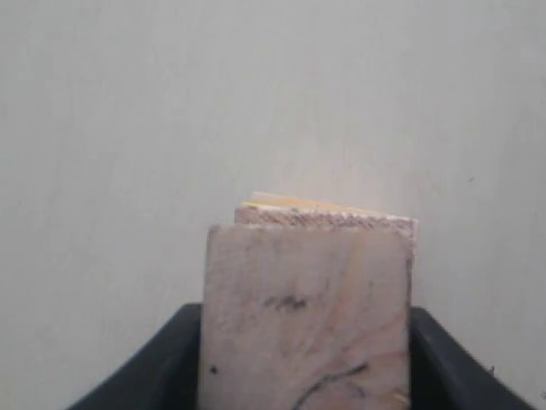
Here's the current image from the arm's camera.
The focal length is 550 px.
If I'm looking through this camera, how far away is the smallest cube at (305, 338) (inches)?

3.9 in

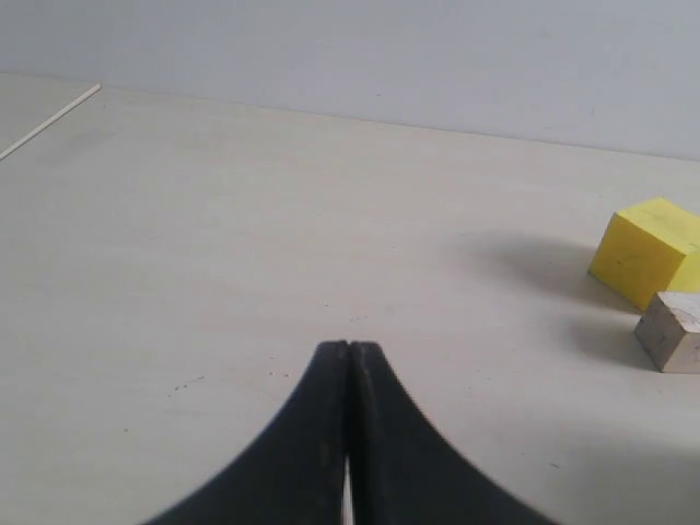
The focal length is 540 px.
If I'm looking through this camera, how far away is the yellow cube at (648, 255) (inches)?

15.7 in

